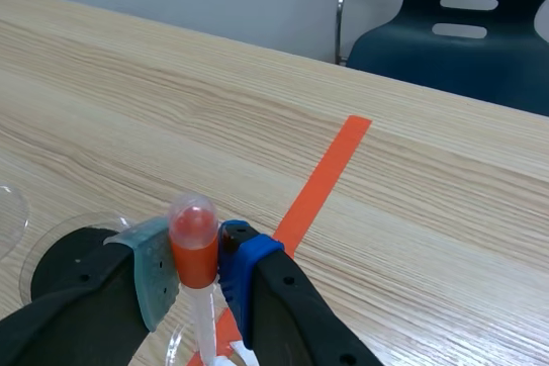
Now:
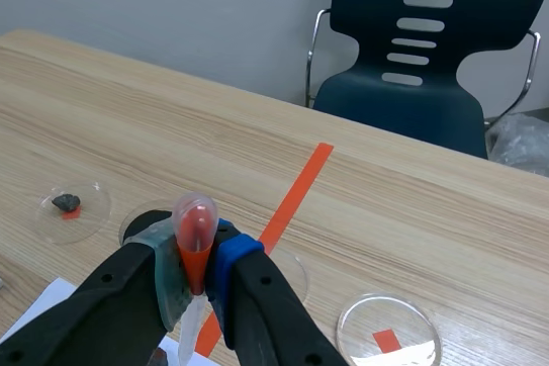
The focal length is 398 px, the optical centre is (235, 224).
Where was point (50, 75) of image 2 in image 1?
out of view
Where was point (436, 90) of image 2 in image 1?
[507, 43]
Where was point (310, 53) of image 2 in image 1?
[341, 0]
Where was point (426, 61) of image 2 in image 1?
[493, 4]
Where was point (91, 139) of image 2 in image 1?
[20, 117]
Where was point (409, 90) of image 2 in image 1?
[470, 45]
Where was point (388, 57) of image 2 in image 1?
[442, 2]
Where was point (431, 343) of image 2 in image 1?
out of view
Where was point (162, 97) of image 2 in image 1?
[125, 56]
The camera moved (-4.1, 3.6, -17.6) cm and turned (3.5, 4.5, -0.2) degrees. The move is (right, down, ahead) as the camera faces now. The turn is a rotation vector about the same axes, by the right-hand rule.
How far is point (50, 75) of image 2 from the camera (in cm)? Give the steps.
In image 1: out of view, so can't triangulate
Estimated depth ≈ 65.6 cm
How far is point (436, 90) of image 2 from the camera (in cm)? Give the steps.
In image 1: (507, 43)
Lens distortion: small
With the camera's turn undone = (507, 43) rotated by (-3.5, -4.5, 0.2) degrees = (458, 80)
Disparity in x = 458 - 436 = 22 px
Pixels from centre = 458 - 235 = 223 px
Depth = (focal length · move right - pixels from centre · move ahead) / disparity = (398 · (-4.1) - 223 · (-17.6)) / 22 = (-1631.8 - (-3924.8)) / 22 = 2293 / 22 = 104.2 cm
